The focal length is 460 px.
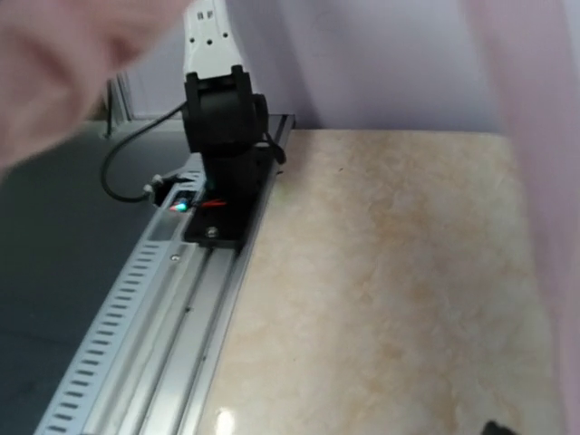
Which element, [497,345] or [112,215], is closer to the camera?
[497,345]

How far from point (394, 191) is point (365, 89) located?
0.704 feet

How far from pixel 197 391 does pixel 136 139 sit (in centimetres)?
46.8

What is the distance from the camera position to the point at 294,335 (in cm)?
38.6

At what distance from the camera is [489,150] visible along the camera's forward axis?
0.603 m

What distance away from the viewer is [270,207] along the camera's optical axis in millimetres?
535

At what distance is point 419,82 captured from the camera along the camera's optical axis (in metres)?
0.660

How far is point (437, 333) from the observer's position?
0.376m

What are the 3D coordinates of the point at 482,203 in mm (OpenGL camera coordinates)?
(228, 17, -511)

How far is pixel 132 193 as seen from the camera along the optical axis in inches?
22.82

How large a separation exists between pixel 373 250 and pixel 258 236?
123mm

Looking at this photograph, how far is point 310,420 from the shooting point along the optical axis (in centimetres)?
32.3

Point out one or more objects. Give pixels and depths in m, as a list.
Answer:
- metal rail (155, 309): 0.418 m

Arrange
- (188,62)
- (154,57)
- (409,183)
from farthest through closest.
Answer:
(154,57)
(409,183)
(188,62)

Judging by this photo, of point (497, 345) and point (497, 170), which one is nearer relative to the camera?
point (497, 345)

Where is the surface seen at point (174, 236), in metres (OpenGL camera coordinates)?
(-0.122, -0.021, -0.500)

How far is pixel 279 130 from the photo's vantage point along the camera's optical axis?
0.688 m

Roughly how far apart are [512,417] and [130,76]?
70.5 centimetres
